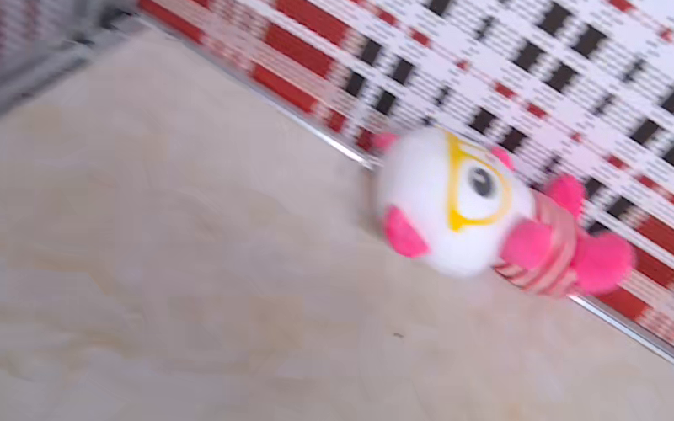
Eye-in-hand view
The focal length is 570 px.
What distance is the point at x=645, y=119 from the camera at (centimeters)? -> The camera is 42.2 centimeters from the point at x=645, y=119.
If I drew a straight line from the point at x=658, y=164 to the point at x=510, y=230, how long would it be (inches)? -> Just about 6.2 inches.
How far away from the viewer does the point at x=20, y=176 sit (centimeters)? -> Roughly 35.3 centimeters from the viewpoint.
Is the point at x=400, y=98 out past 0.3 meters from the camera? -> Yes.
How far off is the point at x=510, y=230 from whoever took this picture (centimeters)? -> Maybe 39.2 centimeters.
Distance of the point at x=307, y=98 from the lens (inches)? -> The depth is 20.4 inches.
